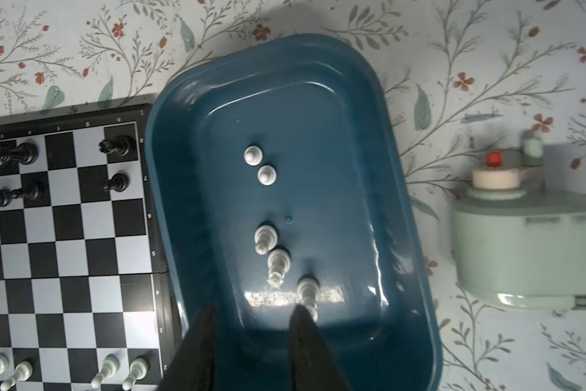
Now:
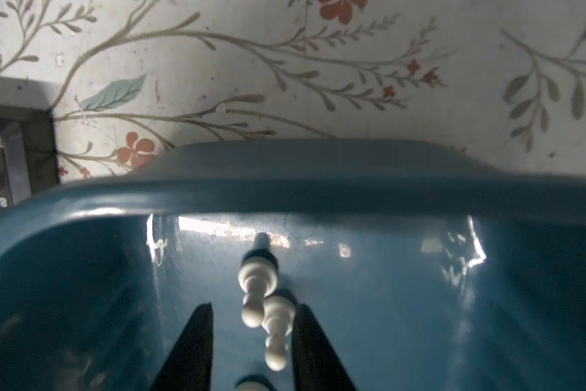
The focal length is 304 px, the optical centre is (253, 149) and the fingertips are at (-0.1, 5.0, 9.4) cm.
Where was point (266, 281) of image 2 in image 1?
[257, 154]
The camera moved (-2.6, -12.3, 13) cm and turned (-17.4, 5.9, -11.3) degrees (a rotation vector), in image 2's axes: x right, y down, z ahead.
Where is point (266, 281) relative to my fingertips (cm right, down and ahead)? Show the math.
Same point in image 1: (257, 154)
Lens distortion: small
Without the rotation = (257, 154) rotated by (17.4, -5.9, 11.3) degrees = (233, 57)
Shift in y = 57 − 281 = -224 px
Pixels from centre = 57 − 149 = -92 px
Depth = (focal length × move down − pixels from centre × move ahead) ÷ shift = (304 × (-12.3) − (-92) × 13) ÷ (-224) = (-3739.2 − (-1196)) ÷ (-224) = -2543.2 ÷ (-224) = 11.4 cm
Right of the camera ≈ 0.5 cm
Down from the camera ≈ 4.6 cm
From the fingertips = (right, down, depth) − fingertips = (0.5, 4.6, 11.4) − (-0.1, 5.0, 9.4) = (0.6, -0.4, 2.0) cm
Would the fingertips close on that exact spot? no
